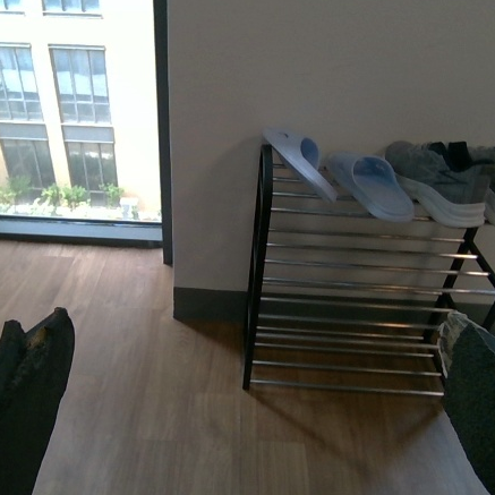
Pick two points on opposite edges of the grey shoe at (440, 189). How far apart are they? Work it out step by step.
Physical span: about 13.9 cm
Endpoints: (440, 143), (440, 222)
Span in pixels = 222 - 143 = 79 px
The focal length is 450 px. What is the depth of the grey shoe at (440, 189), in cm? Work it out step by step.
Depth = focal length * physical span / span in pixels = 450 * 13.9 / 79 = 79.2 cm
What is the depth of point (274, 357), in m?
1.072
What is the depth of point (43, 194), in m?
1.658
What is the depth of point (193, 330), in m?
1.134
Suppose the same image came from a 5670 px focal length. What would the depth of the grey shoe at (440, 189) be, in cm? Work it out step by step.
Depth = focal length * physical span / span in pixels = 5670 * 13.9 / 79 = 997.6 cm
